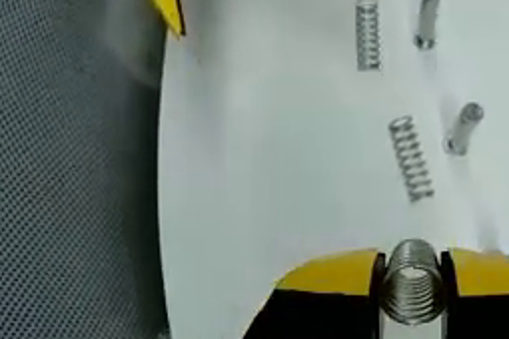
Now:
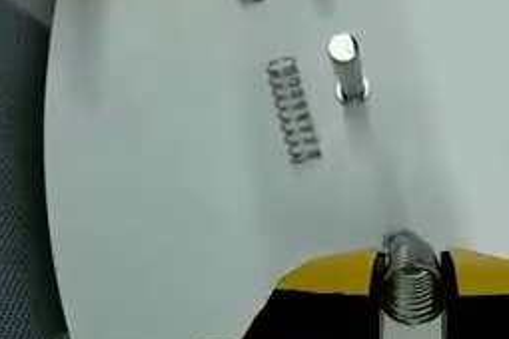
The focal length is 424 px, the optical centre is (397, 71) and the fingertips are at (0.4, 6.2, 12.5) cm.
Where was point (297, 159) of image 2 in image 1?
[416, 197]
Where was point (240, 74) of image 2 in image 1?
[363, 130]
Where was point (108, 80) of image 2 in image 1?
[230, 134]
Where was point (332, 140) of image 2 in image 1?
[440, 181]
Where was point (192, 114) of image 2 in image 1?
[321, 162]
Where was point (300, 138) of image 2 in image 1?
[419, 181]
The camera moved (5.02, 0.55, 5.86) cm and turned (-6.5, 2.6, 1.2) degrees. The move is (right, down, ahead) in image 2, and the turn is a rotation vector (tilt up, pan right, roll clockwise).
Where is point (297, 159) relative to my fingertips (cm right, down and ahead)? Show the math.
Match in image 1: (416, 197)
Lens distortion: small
Corrected for the turn = (416, 197) rotated by (6.5, -2.6, -1.2) degrees = (399, 146)
Disparity in x = 399 - 297 = 102 px
Pixels from centre = 399 - 397 = 2 px
Depth = (focal length · move right - pixels from centre · move ahead) / disparity = (424 · 5.02 - 2 · 5.86) / 102 = (2128.48 - 11.72) / 102 = 2116.76 / 102 = 20.8 cm
Right of the camera ≈ -5.1 cm
Down from the camera ≈ 4.5 cm
Offset = (right, down, depth) - fingertips = (-5.1, 4.5, 20.8) - (0.4, 6.2, 12.5) = (-5.5, -1.7, 8.3) cm
Would closing now pinch that exact spot? no
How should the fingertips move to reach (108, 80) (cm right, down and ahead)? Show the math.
Match in image 1: (230, 134)
Lens distortion: too large to triangulate
Estimated depth ≈ 21.0 cm
Right of the camera ≈ -17.2 cm
Down from the camera ≈ 0.6 cm
Offset = (right, down, depth) - fingertips = (-17.2, 0.6, 21.0) - (0.4, 6.2, 12.5) = (-17.6, -5.6, 8.5) cm
Would closing now pinch that exact spot? no
